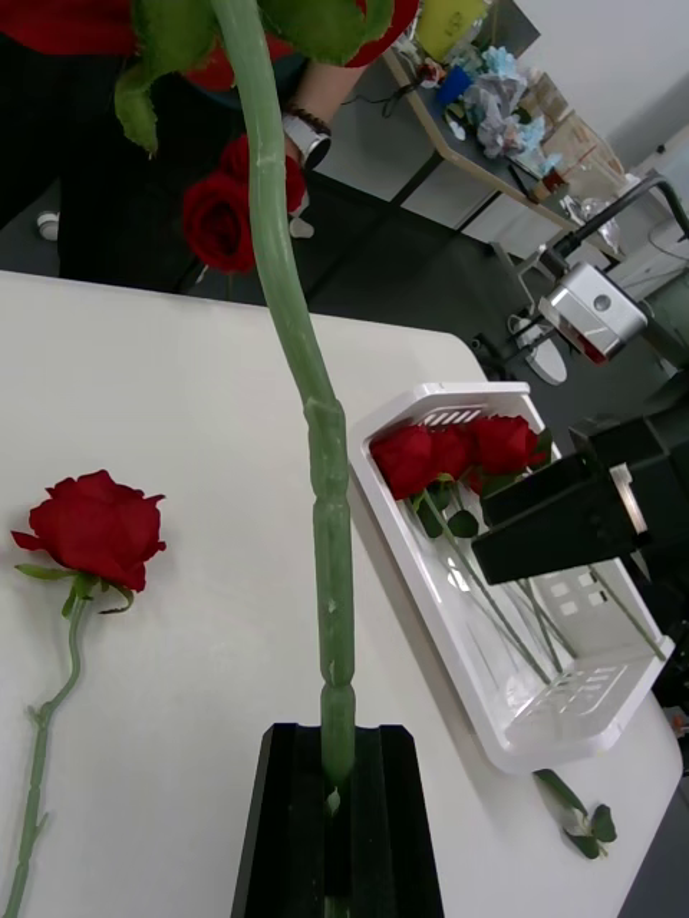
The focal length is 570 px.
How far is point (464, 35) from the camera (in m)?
1.95
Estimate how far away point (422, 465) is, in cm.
57.7
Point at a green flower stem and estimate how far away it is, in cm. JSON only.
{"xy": [32, 826], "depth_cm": 30.0}
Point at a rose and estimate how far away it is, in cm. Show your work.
Position in the image: (405, 461)
Opposite edges: (394, 431), (424, 488)
Apparent size = sqrt((424 - 394)^2 + (488 - 431)^2) = 64 px
Actual size ≈ 6.7 cm
Distance from the camera = focal length * actual size / apparent size = 570 * 6.7 / 64 = 59.7 cm
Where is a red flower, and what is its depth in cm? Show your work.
Position in the image: (96, 524)
Opposite edges: (45, 501), (158, 550)
Apparent size = sqrt((158 - 45)^2 + (550 - 501)^2) = 123 px
Actual size ≈ 7.8 cm
Distance from the camera = focal length * actual size / apparent size = 570 * 7.8 / 123 = 36.1 cm
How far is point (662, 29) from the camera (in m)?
2.49
